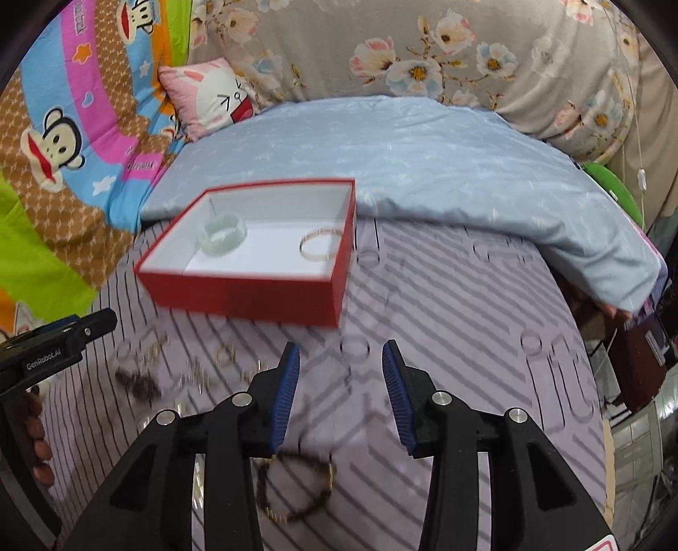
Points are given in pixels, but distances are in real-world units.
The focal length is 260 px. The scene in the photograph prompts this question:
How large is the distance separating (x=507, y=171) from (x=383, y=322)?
0.454m

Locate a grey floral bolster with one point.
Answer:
[424, 51]

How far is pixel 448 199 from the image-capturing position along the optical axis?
33.9 centimetres

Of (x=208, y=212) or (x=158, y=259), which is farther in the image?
(x=208, y=212)

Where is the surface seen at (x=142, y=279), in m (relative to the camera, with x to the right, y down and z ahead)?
(-0.219, -0.006, 0.230)

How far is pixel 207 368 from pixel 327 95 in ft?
3.557

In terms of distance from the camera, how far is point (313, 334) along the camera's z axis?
9.29 inches

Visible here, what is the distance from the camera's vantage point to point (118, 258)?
382mm

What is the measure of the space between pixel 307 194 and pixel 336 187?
0.042 m

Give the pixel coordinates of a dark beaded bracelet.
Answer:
[297,488]

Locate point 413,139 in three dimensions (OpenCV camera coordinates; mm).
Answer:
(175, -349, 543)

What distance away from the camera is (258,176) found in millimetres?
418

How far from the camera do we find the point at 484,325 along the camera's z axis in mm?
227

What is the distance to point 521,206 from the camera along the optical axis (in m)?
0.334

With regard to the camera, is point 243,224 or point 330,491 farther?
point 243,224

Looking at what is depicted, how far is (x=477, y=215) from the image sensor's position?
0.320 m

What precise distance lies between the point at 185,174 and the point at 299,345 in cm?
49.7

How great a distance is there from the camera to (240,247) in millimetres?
335

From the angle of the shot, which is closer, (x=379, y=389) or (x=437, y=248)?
(x=379, y=389)
